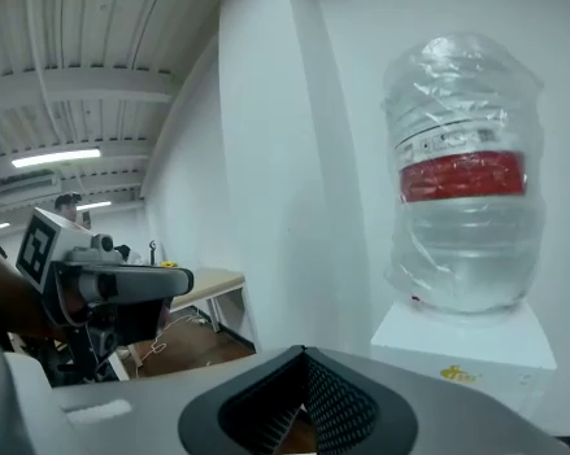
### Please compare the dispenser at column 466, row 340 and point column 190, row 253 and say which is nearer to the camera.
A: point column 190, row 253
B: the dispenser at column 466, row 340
B

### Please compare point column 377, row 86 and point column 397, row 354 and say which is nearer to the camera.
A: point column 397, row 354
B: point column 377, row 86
A

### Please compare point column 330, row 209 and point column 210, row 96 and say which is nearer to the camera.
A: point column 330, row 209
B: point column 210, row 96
A

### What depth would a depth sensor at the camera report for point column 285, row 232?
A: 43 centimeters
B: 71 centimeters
B

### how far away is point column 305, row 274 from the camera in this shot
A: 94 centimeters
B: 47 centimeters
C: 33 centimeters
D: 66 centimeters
D

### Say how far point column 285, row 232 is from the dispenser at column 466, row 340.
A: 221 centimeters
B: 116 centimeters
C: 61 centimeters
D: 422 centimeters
C

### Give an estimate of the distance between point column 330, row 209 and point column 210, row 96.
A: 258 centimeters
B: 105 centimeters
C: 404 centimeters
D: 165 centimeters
D

